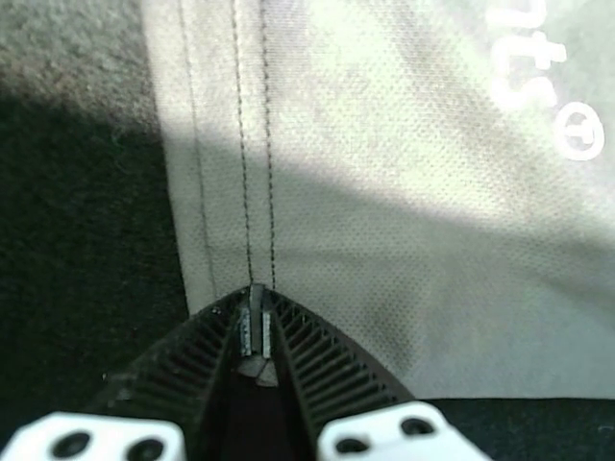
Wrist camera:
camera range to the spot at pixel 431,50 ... 12.0 cm.
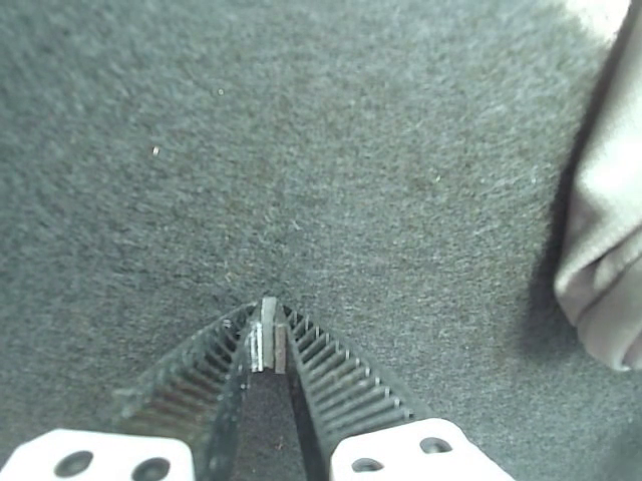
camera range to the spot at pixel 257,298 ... 13.0 cm.
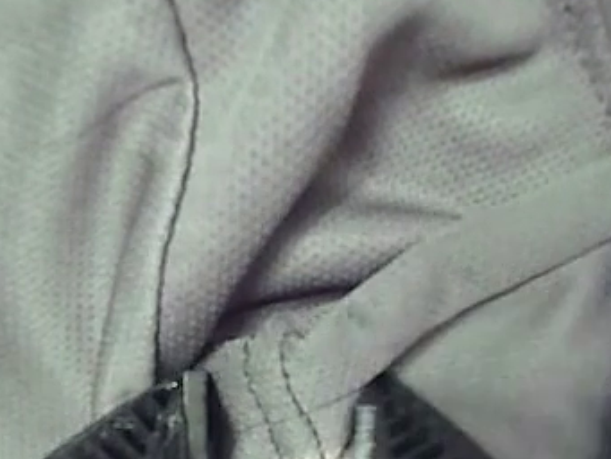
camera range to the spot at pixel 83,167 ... 13.5 cm.
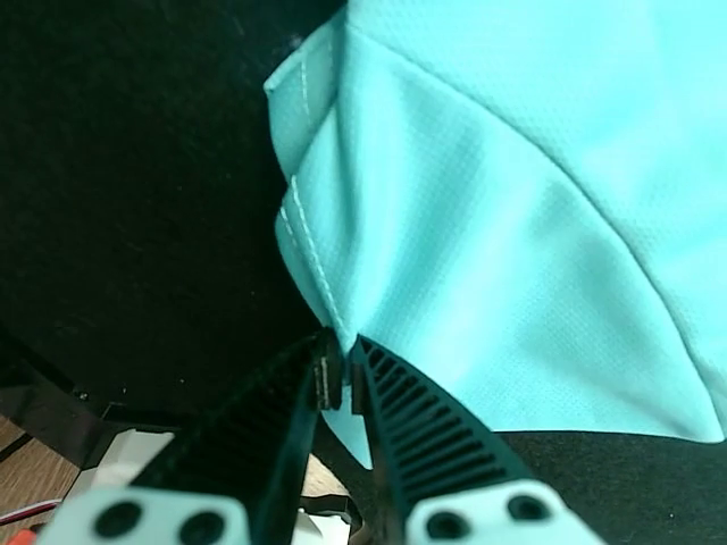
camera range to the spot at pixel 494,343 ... 14.2 cm.
